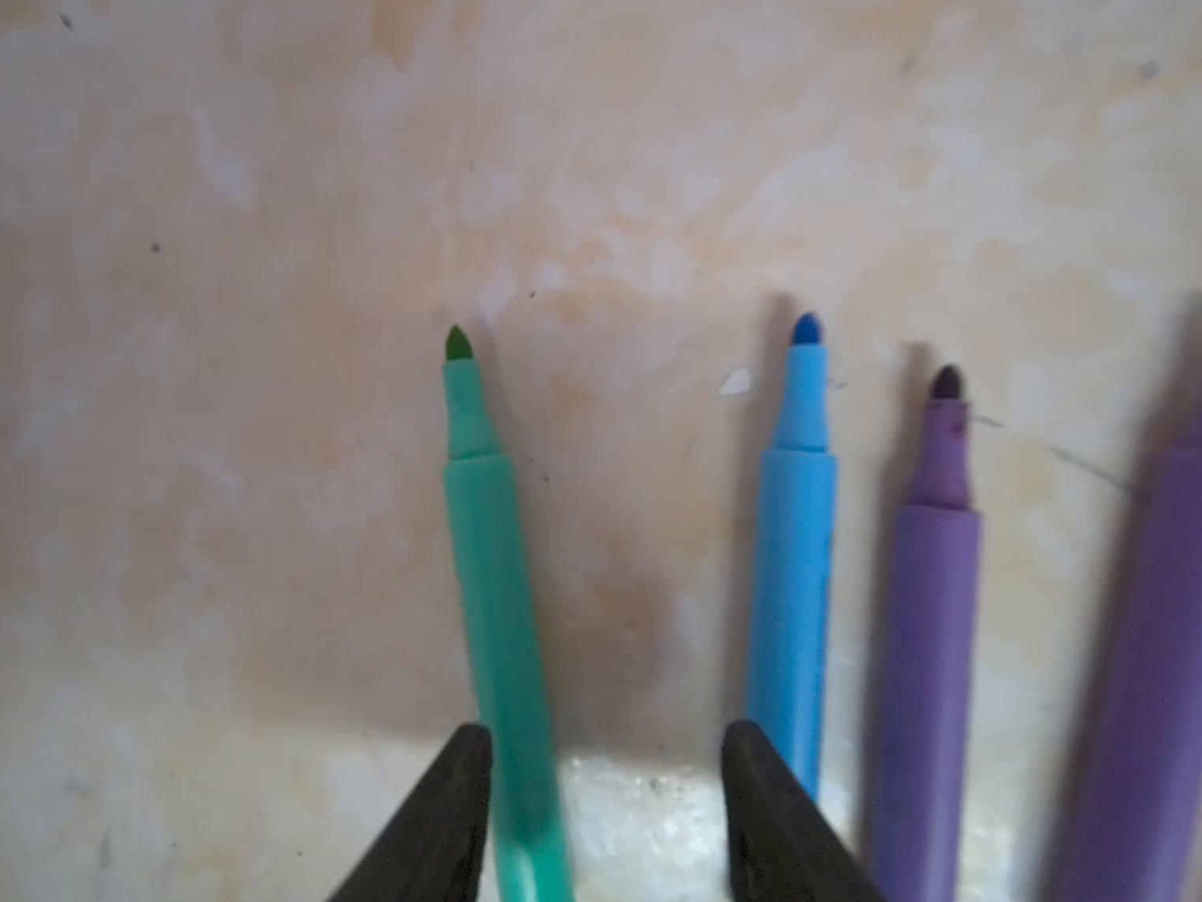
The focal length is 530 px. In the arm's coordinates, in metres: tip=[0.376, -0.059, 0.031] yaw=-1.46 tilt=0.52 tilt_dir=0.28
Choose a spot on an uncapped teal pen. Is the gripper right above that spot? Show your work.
Uncapped teal pen: at (493, 608)
Going straight down, the gripper lands at: (612, 701)
Error right in the image ≈ -0.023 m
Error up in the image ≈ 0.021 m
Image right, in the arm's axes = (cos(yaw), sin(yaw)) = (cos(-1.46), sin(-1.46)) = (0.111, -0.994)
Image up, in the arm's axes = (-sin(yaw), cos(yaw)) = (0.994, 0.111)
Move = error right × image right + error up × image up = -0.023 × (0.111, -0.994) + 0.021 × (0.994, 0.111) = (0.018, 0.025) m
New position = tip + move = (0.376, -0.059) + (0.018, 0.025) = (0.394, -0.034) m
Distance to move = √(0.018² + 0.025²) = 0.031 m
Lined up (within 0.02 m)? 0.031 ≥ 0.02, so no
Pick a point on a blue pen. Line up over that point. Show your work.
Blue pen: at (791, 575)
Going straight down, the gripper lands at: (612, 701)
Error right in the image ≈ 0.036 m
Error up in the image ≈ 0.028 m
Image right, in the arm's axes = (cos(yaw), sin(yaw)) = (cos(-1.46), sin(-1.46)) = (0.111, -0.994)
Image up, in the arm's axes = (-sin(yaw), cos(yaw)) = (0.994, 0.111)
Move = error right × image right + error up × image up = 0.036 × (0.111, -0.994) + 0.028 × (0.994, 0.111) = (0.032, -0.033) m
New position = tip + move = (0.376, -0.059) + (0.032, -0.033) = (0.408, -0.092) m
Distance to move = √(0.032² + (-0.033)²) = 0.046 m
Lined up already (within 0.02 m)? 0.046 ≥ 0.02, so no
